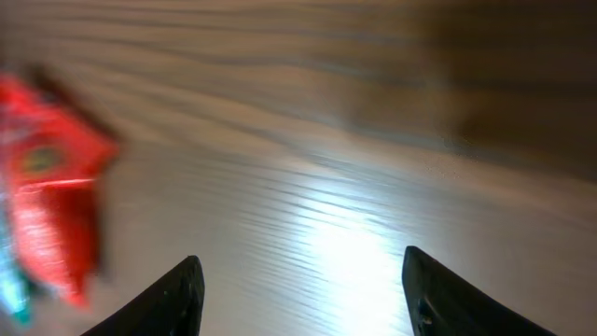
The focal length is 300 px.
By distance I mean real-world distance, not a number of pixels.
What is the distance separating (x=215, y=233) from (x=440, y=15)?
0.553 ft

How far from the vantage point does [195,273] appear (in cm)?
9.3

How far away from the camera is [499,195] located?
0.124 metres

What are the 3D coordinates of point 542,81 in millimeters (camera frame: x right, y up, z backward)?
(90, 31, -109)

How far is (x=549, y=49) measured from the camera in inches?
4.19

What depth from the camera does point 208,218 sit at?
0.639 ft

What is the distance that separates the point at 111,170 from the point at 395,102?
204 mm

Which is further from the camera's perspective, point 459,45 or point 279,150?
point 279,150

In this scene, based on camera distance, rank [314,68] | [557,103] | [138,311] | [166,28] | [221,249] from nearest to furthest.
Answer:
[138,311] < [557,103] < [314,68] < [166,28] < [221,249]

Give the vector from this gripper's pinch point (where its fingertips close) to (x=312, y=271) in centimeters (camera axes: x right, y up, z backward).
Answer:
(0.9, -2.4, -7.7)

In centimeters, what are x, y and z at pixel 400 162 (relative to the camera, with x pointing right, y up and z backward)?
(4.7, 0.2, -13.7)

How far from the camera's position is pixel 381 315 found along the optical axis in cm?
16.0

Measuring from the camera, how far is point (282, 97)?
153 millimetres

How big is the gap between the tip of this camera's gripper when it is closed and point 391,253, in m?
0.073

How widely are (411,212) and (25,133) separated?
10.15 inches

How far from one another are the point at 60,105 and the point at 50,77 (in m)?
0.022

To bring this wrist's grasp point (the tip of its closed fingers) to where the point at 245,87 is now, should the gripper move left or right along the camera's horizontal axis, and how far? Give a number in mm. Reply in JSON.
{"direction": "left", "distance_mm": 26}

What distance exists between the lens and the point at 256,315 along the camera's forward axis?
0.198m

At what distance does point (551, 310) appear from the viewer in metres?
0.126

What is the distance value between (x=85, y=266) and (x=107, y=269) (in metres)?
0.018

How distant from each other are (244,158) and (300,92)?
0.164 feet

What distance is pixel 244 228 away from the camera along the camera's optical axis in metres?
0.184

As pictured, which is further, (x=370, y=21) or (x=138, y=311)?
(x=370, y=21)

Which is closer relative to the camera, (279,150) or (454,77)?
(454,77)

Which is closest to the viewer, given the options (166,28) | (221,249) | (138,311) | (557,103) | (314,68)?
(138,311)

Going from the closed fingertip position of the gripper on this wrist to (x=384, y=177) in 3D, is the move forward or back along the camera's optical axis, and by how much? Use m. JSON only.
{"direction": "forward", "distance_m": 0.047}

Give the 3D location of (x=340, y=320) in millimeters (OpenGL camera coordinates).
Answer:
(26, -88, -172)
